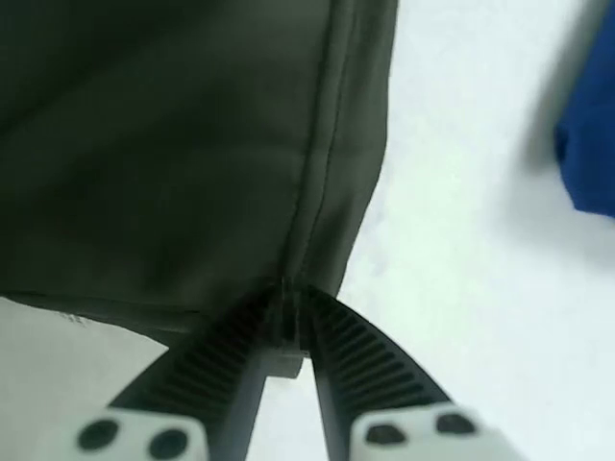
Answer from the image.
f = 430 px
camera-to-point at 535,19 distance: 14cm
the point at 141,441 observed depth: 7cm
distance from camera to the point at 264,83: 14cm
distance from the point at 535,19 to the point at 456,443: 14cm
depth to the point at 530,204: 15cm
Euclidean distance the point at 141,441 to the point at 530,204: 14cm
